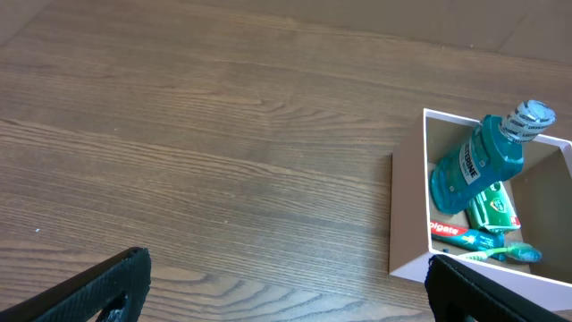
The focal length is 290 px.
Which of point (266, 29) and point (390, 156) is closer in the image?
point (390, 156)

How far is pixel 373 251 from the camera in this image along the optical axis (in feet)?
1.194

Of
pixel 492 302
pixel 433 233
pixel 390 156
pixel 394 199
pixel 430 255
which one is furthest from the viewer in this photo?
pixel 390 156

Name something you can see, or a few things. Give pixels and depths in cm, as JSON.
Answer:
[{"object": "bottle", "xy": [478, 161], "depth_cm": 32.2}]

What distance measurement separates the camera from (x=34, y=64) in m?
0.487

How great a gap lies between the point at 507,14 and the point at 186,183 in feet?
2.141

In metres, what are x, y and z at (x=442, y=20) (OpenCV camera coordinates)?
(0.311, -0.281, 0.572)

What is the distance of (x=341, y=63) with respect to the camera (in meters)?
0.554

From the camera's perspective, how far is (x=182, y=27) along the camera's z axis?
1.877ft

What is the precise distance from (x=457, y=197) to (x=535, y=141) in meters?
0.118

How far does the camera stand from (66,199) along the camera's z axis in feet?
1.201

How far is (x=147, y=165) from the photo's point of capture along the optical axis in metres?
0.401

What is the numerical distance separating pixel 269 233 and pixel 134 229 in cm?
16.6

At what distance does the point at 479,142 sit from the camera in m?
0.321

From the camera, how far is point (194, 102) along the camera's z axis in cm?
47.0

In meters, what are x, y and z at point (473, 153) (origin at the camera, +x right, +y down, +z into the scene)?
(0.215, -0.009, 0.332)

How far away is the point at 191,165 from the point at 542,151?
466 millimetres

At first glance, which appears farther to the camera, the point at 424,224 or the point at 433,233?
the point at 433,233
